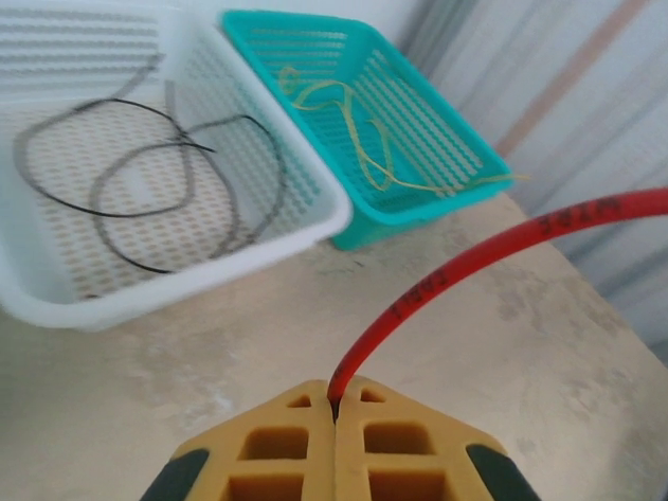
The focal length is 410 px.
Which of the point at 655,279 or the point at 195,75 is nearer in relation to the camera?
the point at 195,75

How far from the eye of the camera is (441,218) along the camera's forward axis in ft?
1.938

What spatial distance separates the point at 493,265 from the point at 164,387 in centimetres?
44.3

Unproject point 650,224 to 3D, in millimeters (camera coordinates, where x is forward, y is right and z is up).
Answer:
(615, 474, 40)

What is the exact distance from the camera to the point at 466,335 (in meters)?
0.478

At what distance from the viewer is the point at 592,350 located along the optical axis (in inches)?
21.55

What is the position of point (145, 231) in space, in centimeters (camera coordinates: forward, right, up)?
(39.0, -18.0, 1.8)

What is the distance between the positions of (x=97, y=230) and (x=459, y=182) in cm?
44.1

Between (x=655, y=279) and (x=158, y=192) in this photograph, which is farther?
(x=655, y=279)

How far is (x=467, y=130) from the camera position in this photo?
549mm

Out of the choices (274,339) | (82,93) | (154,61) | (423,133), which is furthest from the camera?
(423,133)

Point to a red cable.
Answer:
(472, 262)

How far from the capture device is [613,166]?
633 millimetres

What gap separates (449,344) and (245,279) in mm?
235

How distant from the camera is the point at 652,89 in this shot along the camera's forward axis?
57.5cm

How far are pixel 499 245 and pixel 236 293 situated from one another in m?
0.358

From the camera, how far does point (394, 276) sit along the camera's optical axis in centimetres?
48.8

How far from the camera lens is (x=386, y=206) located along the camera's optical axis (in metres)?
0.553
